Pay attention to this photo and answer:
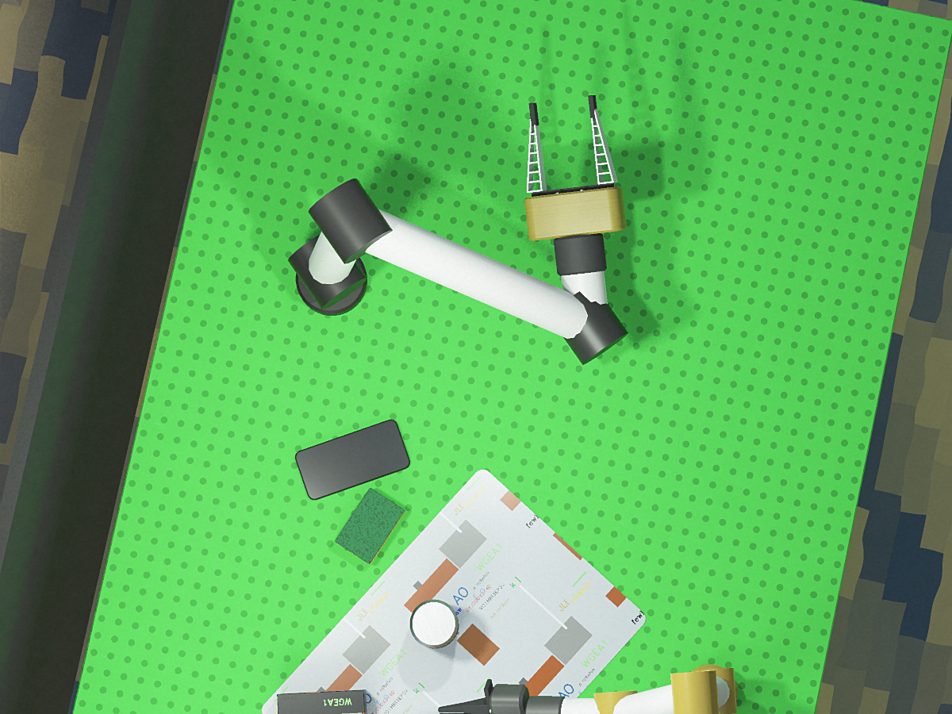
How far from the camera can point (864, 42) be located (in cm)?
439.7

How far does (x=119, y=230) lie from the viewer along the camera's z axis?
4.48m

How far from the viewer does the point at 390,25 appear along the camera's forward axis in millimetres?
4401

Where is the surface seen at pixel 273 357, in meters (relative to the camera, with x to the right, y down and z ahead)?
(-0.286, 0.001, 4.353)

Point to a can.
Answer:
(434,623)

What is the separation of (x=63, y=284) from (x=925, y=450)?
163.7 centimetres

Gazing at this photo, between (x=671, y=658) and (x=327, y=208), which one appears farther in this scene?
(x=671, y=658)

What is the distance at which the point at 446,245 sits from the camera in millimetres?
4036

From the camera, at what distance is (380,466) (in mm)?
4329

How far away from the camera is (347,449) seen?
4.33 metres

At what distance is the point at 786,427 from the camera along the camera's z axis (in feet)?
14.24

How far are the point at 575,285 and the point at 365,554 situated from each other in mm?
486

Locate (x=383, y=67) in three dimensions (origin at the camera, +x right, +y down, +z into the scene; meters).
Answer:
(-0.132, -0.414, 4.395)

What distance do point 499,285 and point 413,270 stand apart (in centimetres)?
12.4

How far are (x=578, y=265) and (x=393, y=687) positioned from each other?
0.65 m

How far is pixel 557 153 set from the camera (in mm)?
4382

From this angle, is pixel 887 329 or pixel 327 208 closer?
pixel 327 208

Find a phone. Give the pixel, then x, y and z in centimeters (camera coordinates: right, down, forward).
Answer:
(352, 459), at (-17.3, 14.4, 433.0)
